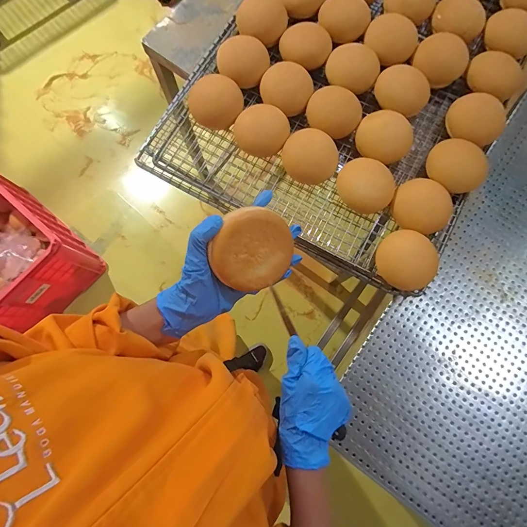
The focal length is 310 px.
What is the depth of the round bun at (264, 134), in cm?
57.1
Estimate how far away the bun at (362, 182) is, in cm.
55.9
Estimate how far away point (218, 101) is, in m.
0.554
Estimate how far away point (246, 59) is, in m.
0.570
